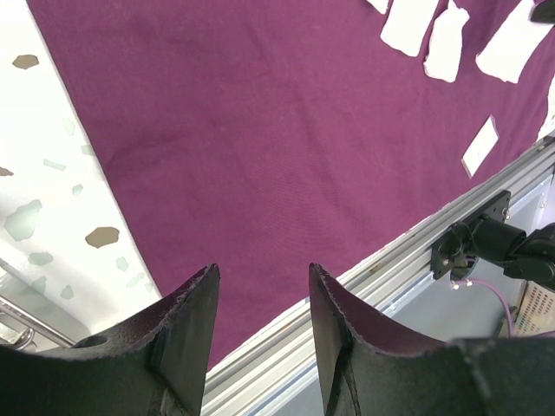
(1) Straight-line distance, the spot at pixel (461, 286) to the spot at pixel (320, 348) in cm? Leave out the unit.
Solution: 59.0
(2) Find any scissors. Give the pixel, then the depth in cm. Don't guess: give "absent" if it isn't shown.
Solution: absent
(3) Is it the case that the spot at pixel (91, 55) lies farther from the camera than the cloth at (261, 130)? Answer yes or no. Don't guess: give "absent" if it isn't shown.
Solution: No
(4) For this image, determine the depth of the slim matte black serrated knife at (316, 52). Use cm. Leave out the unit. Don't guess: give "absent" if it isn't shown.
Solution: absent
